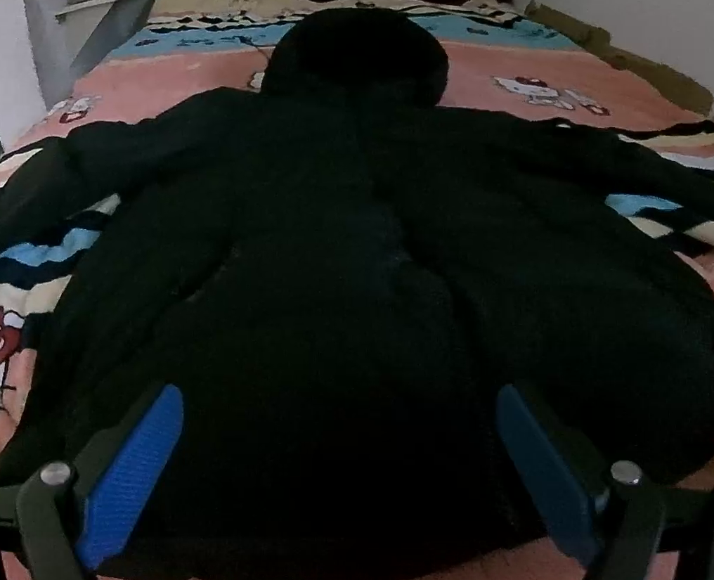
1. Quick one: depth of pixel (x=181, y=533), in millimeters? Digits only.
157
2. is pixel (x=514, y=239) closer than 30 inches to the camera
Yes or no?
yes
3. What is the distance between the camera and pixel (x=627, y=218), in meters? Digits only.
0.417
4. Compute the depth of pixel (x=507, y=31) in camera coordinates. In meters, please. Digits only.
1.222
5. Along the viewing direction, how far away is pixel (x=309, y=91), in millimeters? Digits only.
553
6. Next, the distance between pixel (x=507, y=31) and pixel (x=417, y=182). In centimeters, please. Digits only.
120.9
